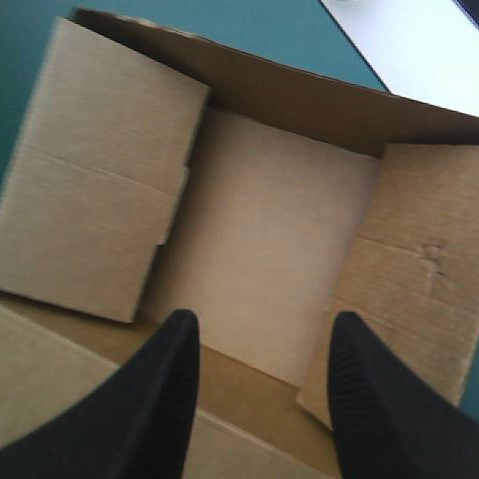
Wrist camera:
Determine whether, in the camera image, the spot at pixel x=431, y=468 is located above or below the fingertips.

below

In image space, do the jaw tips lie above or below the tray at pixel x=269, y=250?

below

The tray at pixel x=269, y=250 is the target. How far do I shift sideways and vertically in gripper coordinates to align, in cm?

1 to the right / 9 down

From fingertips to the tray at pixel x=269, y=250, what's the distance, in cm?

26

